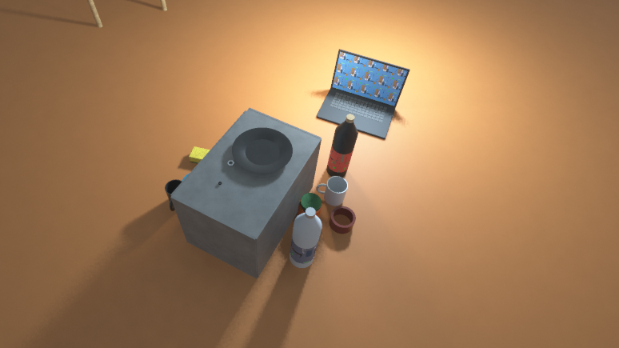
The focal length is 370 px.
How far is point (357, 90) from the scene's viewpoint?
1841mm

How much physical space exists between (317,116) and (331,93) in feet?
0.62

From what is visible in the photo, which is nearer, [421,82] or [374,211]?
[374,211]

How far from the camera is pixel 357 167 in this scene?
1.60 meters

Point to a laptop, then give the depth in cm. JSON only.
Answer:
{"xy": [364, 93], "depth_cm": 184.1}

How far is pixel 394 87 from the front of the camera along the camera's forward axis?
1771mm

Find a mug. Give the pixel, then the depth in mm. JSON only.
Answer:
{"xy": [335, 186], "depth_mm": 1494}

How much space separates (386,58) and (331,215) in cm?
114.2

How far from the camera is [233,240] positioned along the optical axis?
3.581 ft

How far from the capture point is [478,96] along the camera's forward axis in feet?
6.49

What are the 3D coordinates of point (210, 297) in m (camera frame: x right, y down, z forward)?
(-0.328, 0.409, 1.191)

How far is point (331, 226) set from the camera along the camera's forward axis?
139.1 cm

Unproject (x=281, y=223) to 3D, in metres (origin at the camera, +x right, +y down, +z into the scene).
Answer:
(-0.095, 0.170, 1.245)

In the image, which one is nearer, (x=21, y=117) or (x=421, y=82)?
(x=21, y=117)

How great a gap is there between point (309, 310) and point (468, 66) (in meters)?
1.67

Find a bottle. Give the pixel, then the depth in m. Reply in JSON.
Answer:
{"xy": [342, 147], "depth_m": 1.397}

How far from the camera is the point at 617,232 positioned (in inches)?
60.16

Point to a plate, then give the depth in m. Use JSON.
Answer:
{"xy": [262, 150], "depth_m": 1.212}

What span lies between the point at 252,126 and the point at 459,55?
1.50 metres

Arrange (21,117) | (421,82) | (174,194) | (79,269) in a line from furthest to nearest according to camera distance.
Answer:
(421,82), (21,117), (79,269), (174,194)

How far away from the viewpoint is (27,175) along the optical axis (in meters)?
1.40
